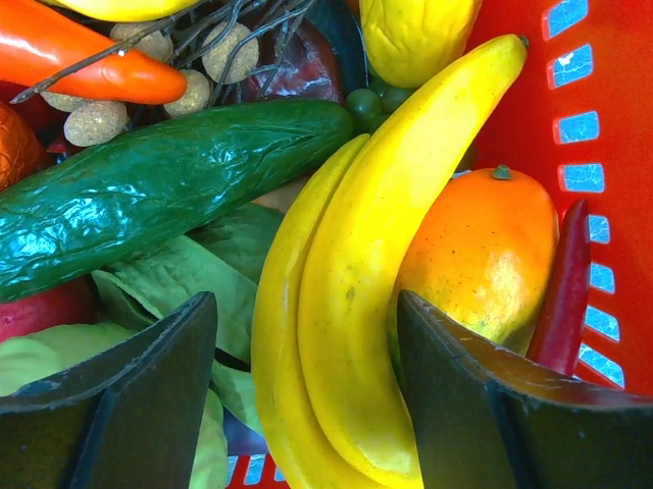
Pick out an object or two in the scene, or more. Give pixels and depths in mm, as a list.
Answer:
- cucumber (126, 194): 156 mm
- mango (485, 245): 134 mm

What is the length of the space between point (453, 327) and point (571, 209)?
65 millimetres

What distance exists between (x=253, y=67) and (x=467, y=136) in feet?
0.29

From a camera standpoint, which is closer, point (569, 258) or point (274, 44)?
point (569, 258)

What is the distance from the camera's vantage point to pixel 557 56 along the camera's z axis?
13.8 cm

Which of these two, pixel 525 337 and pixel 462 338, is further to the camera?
pixel 525 337

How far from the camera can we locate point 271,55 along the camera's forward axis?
0.17 metres

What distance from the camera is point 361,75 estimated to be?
20.5 cm

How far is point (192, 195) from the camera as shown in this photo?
163 mm

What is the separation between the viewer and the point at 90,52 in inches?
5.52

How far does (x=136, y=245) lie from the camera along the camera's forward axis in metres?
0.17

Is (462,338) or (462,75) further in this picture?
(462,75)

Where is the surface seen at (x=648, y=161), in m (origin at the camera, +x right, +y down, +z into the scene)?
(0.080, -0.021, 0.112)

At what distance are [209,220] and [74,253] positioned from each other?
50mm

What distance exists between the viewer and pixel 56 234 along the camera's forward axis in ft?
0.50

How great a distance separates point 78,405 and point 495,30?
0.583 ft

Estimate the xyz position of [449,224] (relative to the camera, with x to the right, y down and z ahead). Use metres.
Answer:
(0.038, -0.006, 0.138)

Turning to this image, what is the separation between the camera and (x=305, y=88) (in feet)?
0.63
